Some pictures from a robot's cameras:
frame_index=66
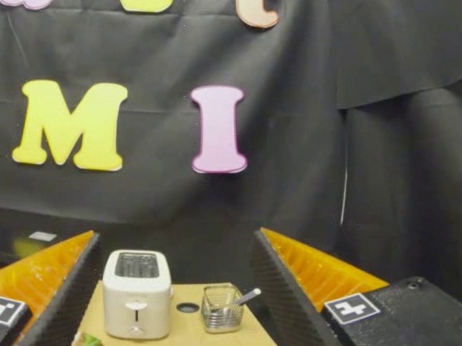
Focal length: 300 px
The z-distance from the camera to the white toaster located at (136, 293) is 48.2 centimetres.
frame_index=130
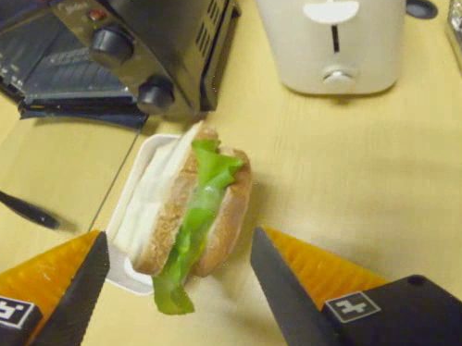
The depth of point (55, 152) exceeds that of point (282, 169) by 7.9 centimetres.
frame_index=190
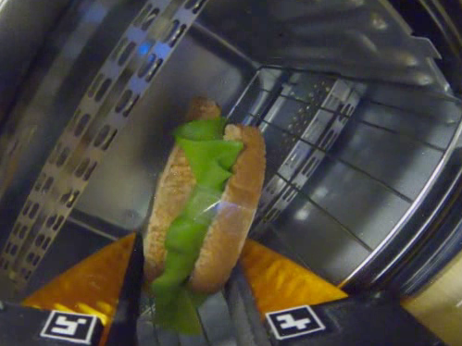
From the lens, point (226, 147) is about 10.4 centimetres away.
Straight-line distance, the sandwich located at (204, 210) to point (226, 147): 2.6 centimetres.
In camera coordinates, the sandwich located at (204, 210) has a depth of 10.3 centimetres.
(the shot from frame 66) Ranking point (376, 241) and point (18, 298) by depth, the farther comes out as point (376, 241).
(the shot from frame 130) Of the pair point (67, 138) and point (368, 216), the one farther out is point (67, 138).
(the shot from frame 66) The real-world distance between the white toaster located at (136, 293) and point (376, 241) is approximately 70.2 centimetres.
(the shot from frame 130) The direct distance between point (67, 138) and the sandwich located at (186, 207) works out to 29.6 centimetres.
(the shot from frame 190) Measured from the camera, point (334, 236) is 15.3 centimetres away.
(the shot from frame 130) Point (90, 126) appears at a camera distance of 34.9 centimetres.
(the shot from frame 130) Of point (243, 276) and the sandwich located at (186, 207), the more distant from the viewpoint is point (243, 276).
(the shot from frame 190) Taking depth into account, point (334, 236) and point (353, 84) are 10.2 centimetres apart.
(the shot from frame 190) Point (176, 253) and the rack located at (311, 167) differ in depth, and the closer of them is point (176, 253).
